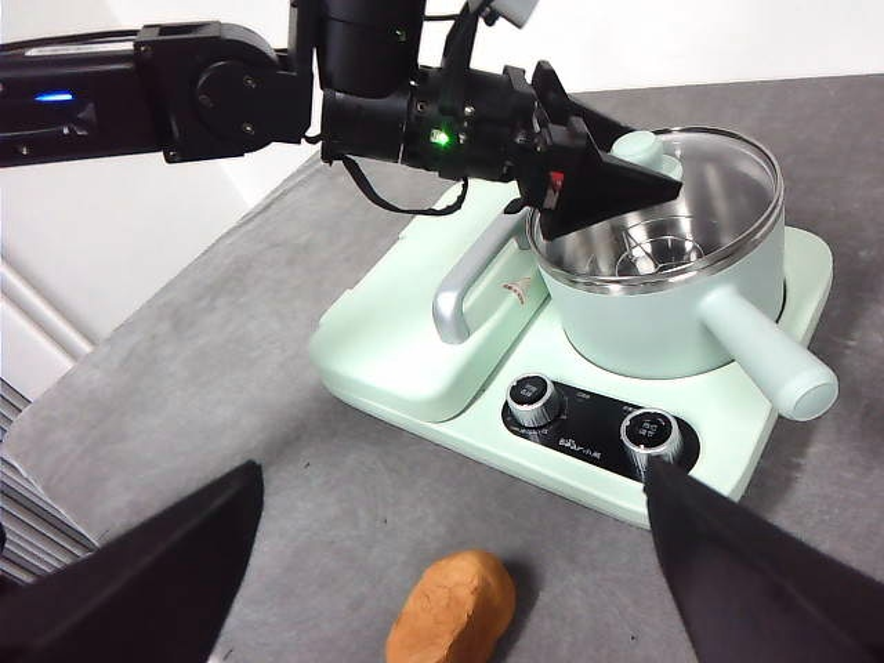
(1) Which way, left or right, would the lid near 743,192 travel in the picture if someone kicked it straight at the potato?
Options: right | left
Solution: left
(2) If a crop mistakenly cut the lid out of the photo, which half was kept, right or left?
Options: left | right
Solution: left
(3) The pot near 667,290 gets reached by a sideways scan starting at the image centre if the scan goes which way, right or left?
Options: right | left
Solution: right
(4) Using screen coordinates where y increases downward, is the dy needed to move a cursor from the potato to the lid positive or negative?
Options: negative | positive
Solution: negative
